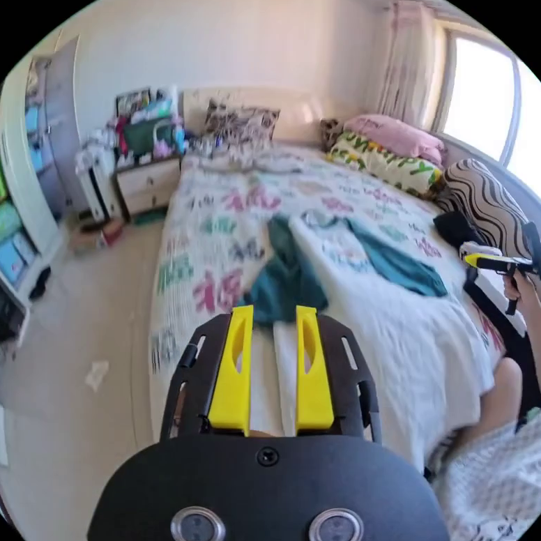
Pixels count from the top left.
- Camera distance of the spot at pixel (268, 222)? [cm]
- Around 60 centimetres
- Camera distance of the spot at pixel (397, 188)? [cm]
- Around 122 centimetres
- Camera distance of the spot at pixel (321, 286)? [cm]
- Around 37 centimetres
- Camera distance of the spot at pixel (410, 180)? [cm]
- Around 115 centimetres
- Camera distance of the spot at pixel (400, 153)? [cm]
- Around 124 centimetres
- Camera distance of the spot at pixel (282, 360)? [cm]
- Around 29 centimetres
